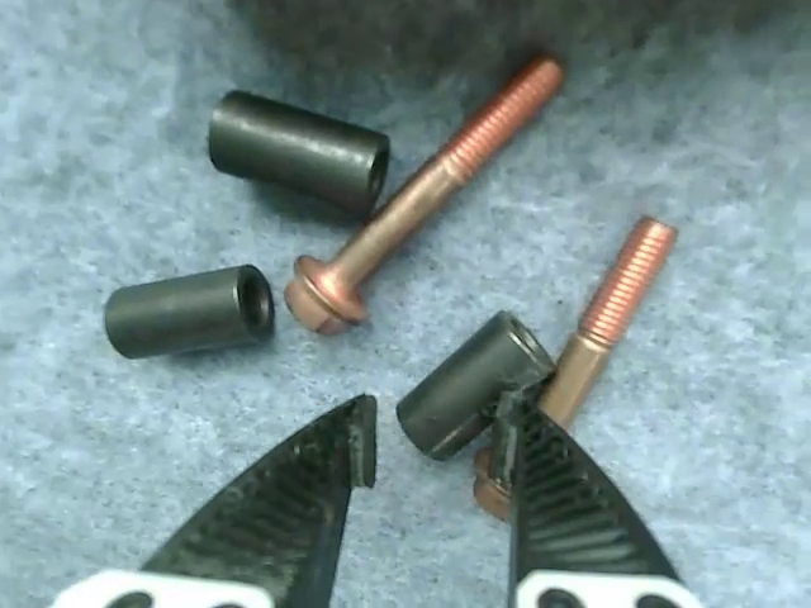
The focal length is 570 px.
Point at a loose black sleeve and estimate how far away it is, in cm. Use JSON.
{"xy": [474, 384], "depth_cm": 12.3}
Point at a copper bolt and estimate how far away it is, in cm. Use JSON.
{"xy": [597, 316], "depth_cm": 12.3}
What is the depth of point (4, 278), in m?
0.15
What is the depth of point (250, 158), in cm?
11.7
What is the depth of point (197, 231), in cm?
13.9
